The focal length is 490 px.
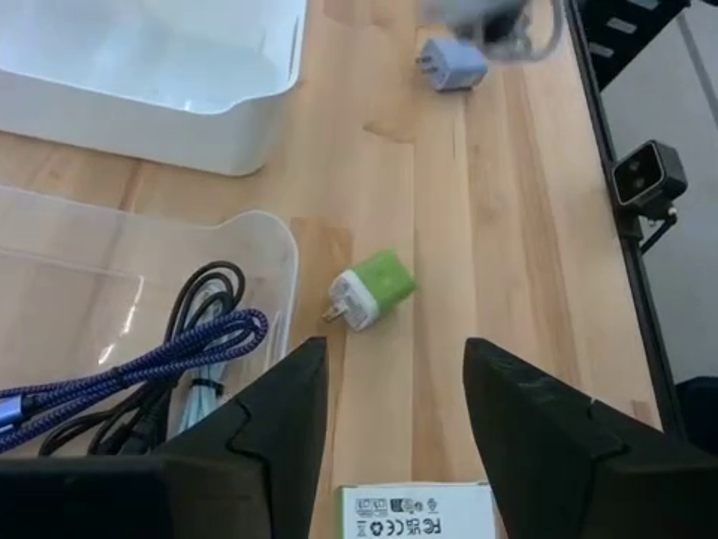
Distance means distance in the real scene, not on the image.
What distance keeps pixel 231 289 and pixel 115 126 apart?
117 millimetres

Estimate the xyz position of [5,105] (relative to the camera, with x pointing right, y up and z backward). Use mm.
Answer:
(-188, 87, -254)

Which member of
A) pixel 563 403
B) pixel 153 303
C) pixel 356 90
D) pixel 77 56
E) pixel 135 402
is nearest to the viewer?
pixel 563 403

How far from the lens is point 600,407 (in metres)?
0.071

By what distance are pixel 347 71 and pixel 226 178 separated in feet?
0.511

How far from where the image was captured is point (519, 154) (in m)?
0.419

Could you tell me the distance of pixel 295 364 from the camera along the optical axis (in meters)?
0.088

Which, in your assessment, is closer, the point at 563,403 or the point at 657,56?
the point at 563,403

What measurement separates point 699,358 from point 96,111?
5.693ft

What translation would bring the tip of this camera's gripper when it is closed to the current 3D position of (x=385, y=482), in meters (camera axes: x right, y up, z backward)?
(0.005, -0.093, -0.146)

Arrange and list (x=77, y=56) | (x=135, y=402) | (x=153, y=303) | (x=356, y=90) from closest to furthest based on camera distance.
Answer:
1. (x=135, y=402)
2. (x=153, y=303)
3. (x=77, y=56)
4. (x=356, y=90)

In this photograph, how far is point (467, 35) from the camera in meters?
0.404

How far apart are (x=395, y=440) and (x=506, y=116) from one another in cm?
30.9

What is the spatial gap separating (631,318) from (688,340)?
1.406 meters

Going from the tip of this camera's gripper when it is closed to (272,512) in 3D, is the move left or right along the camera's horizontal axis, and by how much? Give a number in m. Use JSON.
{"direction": "left", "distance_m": 0.020}

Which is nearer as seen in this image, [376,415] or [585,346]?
[376,415]

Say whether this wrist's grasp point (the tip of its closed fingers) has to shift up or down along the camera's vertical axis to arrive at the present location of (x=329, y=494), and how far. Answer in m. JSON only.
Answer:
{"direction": "down", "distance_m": 0.094}

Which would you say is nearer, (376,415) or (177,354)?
(177,354)

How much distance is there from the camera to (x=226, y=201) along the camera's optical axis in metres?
0.303

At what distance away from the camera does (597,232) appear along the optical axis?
1.321 ft

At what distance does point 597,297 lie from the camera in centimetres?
36.8

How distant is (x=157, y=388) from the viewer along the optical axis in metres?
0.220

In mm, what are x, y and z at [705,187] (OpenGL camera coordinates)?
(1363, 321, -1905)

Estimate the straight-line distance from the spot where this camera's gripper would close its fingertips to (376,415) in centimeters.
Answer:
17.4

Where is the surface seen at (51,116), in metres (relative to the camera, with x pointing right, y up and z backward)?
(-0.168, 0.084, -0.261)

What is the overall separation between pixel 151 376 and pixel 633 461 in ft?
0.648

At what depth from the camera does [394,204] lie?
1.141 ft
